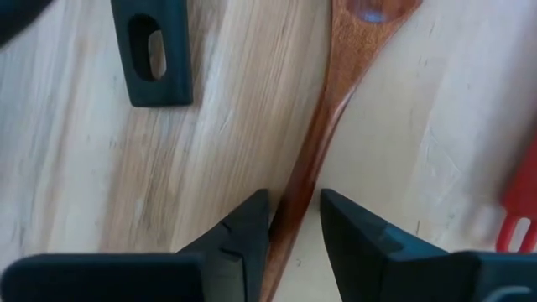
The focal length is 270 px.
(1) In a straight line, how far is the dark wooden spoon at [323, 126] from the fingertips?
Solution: 3.3 cm.
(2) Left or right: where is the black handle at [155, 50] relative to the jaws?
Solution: Left.
